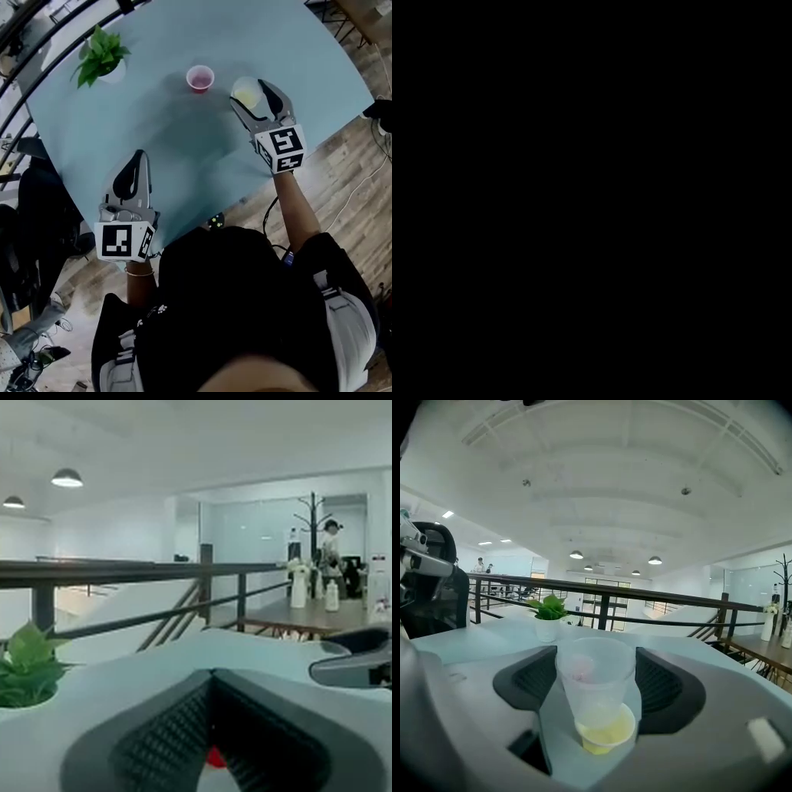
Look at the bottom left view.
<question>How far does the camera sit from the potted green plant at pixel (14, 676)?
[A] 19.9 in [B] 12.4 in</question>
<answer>[B]</answer>
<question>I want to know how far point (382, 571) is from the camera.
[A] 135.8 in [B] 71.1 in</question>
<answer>[A]</answer>
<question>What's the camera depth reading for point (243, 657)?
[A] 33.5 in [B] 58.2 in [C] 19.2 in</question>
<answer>[A]</answer>
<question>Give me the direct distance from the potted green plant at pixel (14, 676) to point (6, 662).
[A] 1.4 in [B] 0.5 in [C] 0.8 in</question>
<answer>[A]</answer>
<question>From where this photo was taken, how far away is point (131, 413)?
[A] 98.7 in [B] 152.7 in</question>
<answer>[B]</answer>
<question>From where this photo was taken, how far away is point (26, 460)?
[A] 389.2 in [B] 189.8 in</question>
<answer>[B]</answer>
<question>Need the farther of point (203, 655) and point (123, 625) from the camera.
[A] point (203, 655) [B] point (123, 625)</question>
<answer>[B]</answer>
